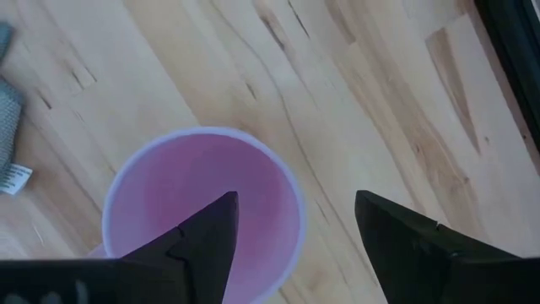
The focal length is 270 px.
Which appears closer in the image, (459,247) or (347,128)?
(459,247)

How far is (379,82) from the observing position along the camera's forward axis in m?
0.21

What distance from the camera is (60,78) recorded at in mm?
189

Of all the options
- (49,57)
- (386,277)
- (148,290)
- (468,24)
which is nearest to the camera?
(148,290)

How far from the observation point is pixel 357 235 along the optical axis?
22.4 centimetres

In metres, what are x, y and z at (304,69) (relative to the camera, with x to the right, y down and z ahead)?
(0.025, -0.062, 0.205)

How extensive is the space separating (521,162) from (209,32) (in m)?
0.28

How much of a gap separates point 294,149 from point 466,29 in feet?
0.54

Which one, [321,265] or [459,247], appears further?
[321,265]

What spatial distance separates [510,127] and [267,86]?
0.670 ft

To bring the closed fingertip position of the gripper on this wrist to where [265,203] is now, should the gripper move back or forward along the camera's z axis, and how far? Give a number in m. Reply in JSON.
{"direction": "forward", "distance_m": 0.100}

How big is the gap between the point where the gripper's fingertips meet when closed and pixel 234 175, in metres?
0.11

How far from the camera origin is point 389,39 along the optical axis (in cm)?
20.8

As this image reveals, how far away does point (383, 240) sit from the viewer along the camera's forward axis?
0.274ft

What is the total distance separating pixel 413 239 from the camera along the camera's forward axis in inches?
2.71

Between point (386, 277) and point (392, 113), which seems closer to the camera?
point (386, 277)

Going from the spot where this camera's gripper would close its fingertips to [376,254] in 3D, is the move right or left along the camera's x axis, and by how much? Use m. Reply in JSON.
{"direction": "right", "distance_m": 0.024}

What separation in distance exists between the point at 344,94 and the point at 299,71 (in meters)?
0.04

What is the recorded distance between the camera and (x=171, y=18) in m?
0.19

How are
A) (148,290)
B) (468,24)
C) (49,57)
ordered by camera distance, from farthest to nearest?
(468,24)
(49,57)
(148,290)

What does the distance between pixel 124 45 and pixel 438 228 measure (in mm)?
212

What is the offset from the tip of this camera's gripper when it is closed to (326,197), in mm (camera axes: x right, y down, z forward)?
(34, 16, 108)

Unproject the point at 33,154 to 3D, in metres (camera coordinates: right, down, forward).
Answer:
(-0.169, 0.001, 0.193)

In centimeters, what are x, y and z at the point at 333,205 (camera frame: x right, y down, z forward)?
(5.0, 4.2, 21.9)

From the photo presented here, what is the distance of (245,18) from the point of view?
196 mm

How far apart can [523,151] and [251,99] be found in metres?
0.23

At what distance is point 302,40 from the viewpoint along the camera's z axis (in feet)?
0.66
